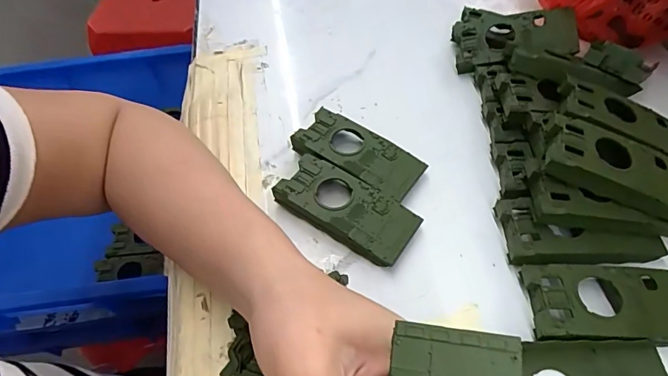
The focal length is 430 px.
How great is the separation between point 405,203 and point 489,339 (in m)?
0.169

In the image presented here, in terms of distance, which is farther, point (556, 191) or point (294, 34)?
point (294, 34)

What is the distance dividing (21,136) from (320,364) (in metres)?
0.205

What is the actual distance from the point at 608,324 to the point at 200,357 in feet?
0.818

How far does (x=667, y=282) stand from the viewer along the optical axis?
0.271 m

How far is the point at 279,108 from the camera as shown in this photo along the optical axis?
40.3 centimetres

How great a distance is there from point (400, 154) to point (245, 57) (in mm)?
211

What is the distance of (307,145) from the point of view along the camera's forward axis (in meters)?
0.349

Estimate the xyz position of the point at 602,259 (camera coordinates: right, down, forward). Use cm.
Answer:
(17.7, 4.7, 28.2)

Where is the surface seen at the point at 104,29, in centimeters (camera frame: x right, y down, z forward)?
(-54.7, -37.9, 101.5)

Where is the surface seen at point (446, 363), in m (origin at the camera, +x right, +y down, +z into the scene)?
(0.041, 0.063, 0.154)

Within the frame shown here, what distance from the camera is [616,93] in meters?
0.324

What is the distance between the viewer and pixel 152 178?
10.50 inches

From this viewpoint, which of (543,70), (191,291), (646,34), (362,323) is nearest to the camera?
(362,323)

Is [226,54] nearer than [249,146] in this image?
No

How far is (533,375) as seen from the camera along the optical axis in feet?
0.829

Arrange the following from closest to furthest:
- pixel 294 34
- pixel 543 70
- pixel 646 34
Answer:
1. pixel 543 70
2. pixel 646 34
3. pixel 294 34

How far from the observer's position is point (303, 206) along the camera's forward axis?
1.026 ft

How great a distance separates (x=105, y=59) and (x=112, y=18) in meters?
0.509

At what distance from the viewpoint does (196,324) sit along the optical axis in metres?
0.281

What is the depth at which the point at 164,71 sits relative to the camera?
23.92 inches

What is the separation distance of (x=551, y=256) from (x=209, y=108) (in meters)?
0.307

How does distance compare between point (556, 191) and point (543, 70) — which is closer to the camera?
point (556, 191)
